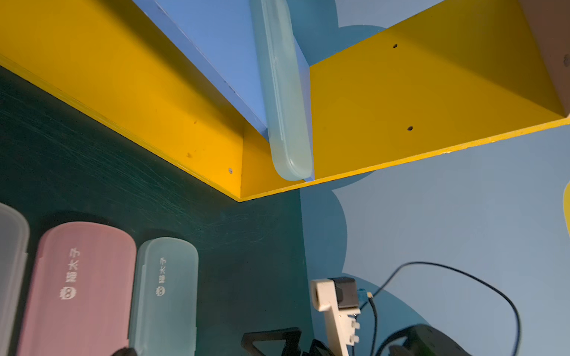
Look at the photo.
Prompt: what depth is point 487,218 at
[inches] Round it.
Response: Around 22 in.

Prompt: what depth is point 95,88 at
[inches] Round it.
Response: Around 10 in.

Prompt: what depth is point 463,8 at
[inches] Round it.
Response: Around 14 in.

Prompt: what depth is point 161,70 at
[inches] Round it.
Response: Around 13 in.

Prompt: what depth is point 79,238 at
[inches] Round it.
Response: Around 8 in.

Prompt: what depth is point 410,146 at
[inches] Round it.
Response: Around 13 in.

